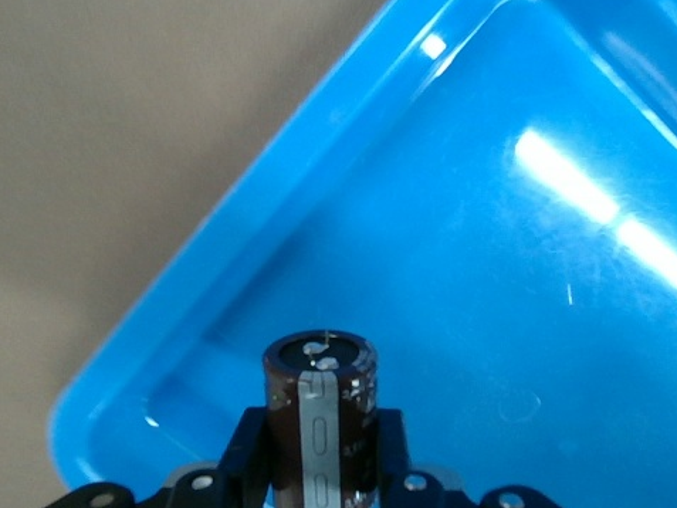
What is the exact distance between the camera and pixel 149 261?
0.675ft

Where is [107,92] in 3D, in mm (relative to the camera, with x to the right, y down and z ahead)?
(-79, -55, 189)

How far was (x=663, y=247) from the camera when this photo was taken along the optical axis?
189mm

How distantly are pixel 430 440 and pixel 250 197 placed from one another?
0.406 feet

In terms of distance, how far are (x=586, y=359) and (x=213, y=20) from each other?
17.9 cm

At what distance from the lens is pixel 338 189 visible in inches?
7.45

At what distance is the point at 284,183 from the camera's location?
160mm

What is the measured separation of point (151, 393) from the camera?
214 mm

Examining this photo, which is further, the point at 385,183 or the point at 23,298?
the point at 23,298

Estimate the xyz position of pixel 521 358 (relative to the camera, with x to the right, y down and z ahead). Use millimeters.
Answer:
(69, 39, 205)

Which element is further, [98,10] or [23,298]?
[23,298]

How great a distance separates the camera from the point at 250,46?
0.593 feet

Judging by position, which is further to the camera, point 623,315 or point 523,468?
point 523,468

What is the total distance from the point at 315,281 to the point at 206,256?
46mm

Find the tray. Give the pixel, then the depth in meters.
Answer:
[537, 332], 0.202 meters

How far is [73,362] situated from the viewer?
221mm

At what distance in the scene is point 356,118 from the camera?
15.7 centimetres

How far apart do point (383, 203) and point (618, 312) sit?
3.75 inches

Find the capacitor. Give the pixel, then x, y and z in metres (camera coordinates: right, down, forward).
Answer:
[322,432], at (-0.004, 0.046, 0.141)
